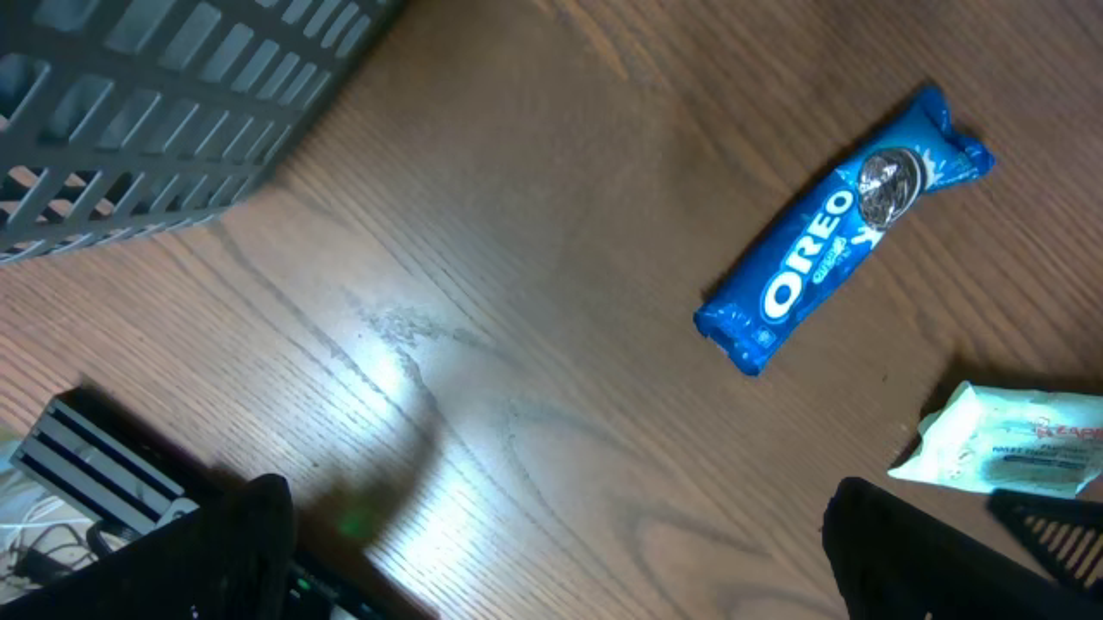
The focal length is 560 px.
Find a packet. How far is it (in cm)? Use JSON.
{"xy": [917, 157], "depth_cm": 32.1}
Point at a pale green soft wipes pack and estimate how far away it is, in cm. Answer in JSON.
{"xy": [1012, 440], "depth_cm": 37.0}
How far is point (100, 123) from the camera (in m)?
0.182
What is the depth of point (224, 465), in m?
0.389
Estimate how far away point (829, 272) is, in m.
0.339
